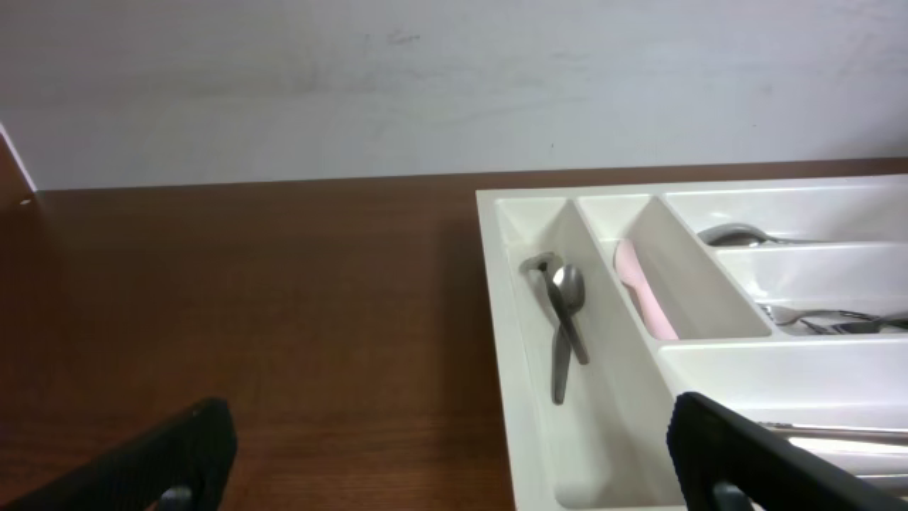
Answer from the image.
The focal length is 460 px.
The approach-axis offset between the TCP and the tray at 789,376 is 15.1 centimetres.
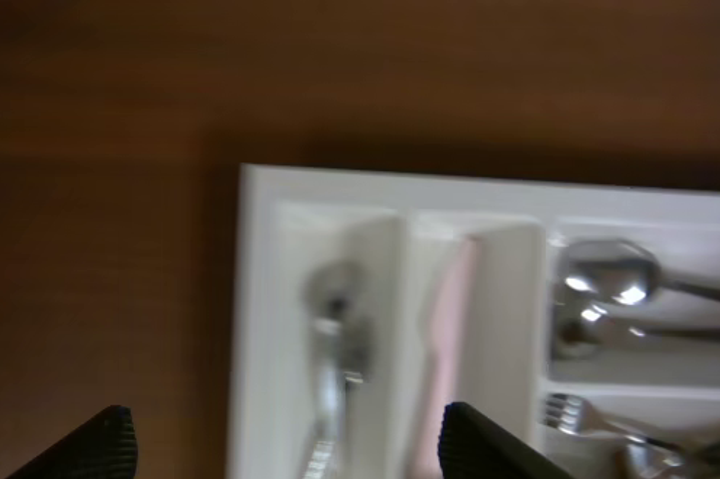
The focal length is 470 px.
The approach-axis offset between the TCP and the metal spoon at 607,269 is 21.4 centimetres.
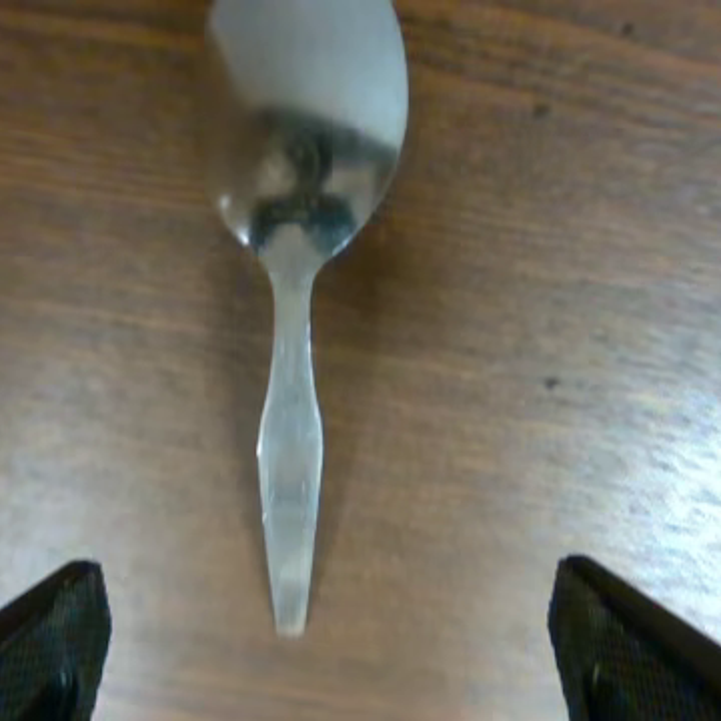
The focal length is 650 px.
The approach-axis offset between the TCP and the metal spoon at 307,69 is 2.1 centimetres.
